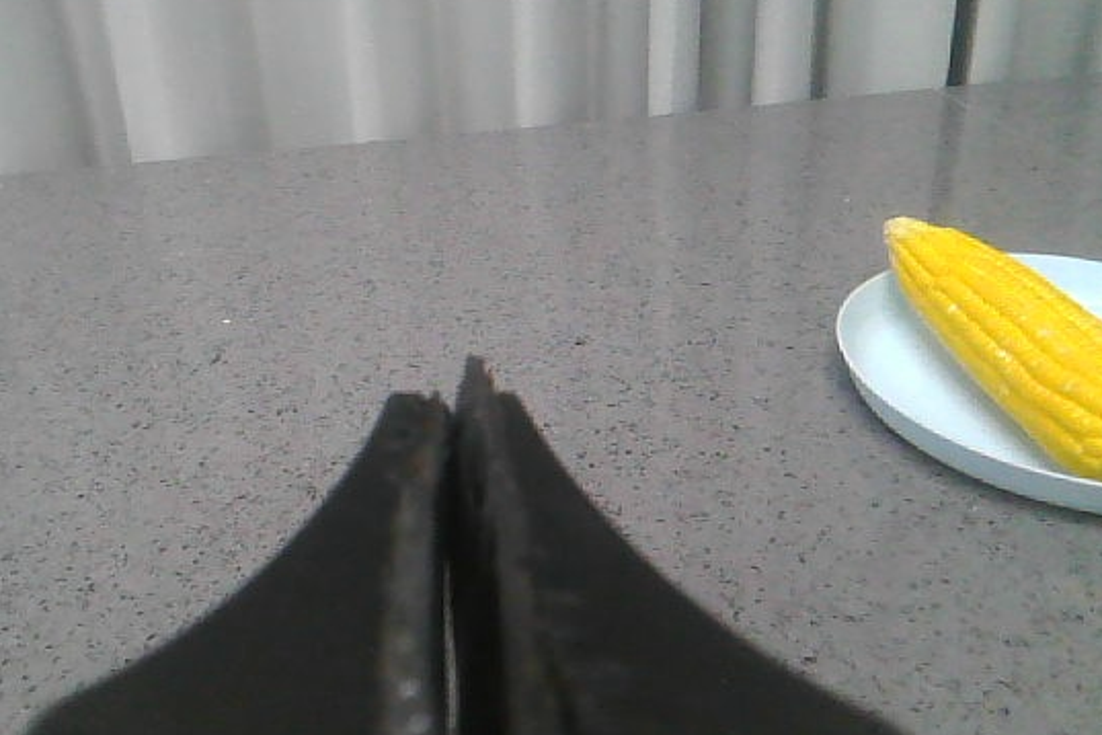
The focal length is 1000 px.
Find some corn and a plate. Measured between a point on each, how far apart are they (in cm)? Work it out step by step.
Corn: pixel (1022, 337), depth: about 39.3 cm
Plate: pixel (914, 384), depth: about 43.3 cm
Difference in the image plane: about 3.4 cm
Depth difference = 43.3 - 39.3 = 4.0 cm
Straight-line distance = sqrt(difference in the image plane^2 + depth difference^2) = sqrt(3.4^2 + 4.0^2) = 5.2 cm
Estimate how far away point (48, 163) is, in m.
0.794
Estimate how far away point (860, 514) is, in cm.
36.8
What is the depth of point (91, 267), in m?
0.614
